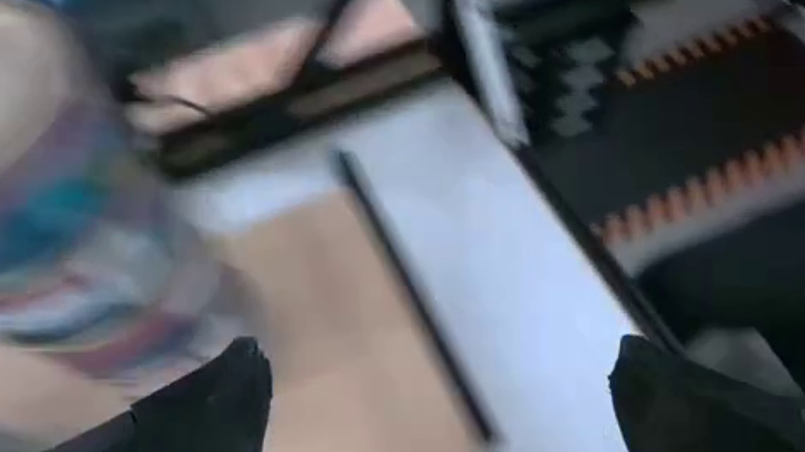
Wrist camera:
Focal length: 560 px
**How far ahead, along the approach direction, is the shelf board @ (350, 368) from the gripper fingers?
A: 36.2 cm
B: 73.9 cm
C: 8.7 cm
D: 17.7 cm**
D

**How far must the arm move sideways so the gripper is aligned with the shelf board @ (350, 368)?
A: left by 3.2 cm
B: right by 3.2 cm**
A

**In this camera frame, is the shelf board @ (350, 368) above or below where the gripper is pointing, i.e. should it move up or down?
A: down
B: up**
A

